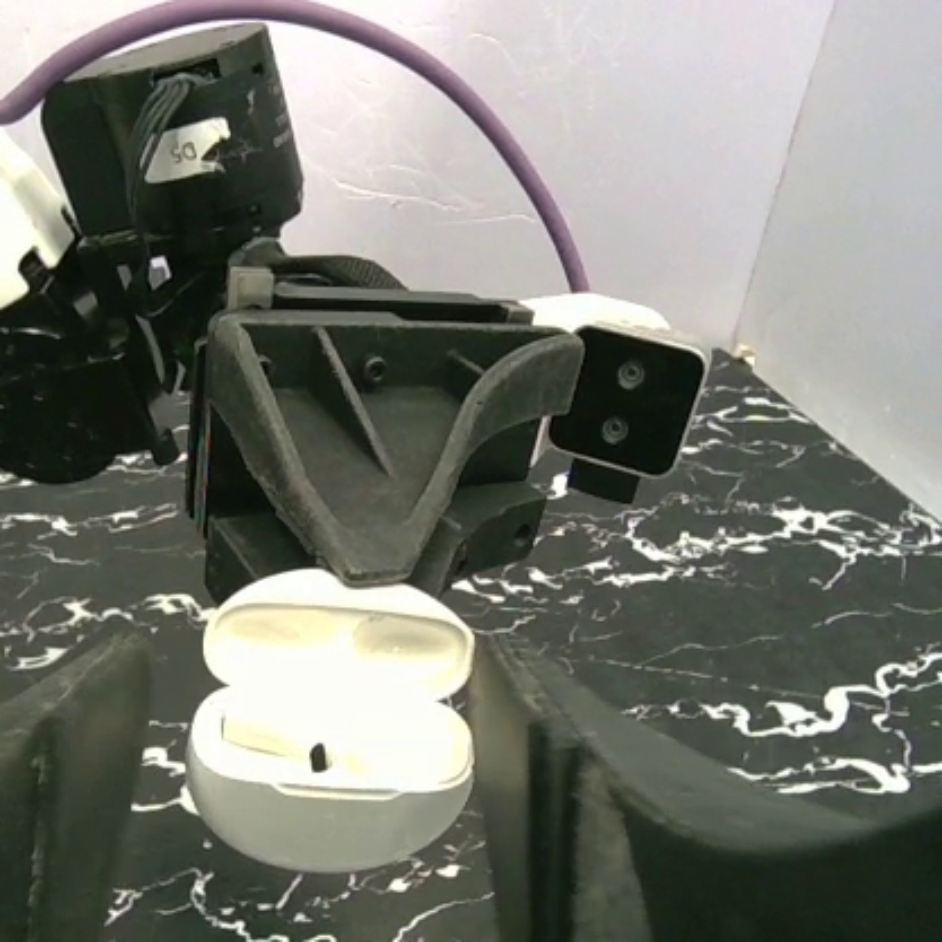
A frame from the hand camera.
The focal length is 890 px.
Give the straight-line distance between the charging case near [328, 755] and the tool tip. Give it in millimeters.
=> 18 mm
